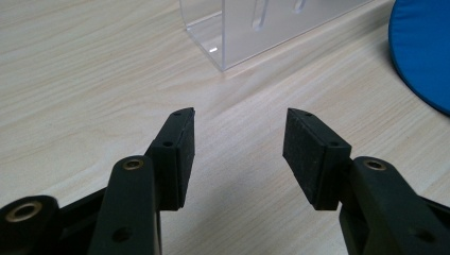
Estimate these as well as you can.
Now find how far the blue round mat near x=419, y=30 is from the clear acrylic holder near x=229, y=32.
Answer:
157 millimeters.
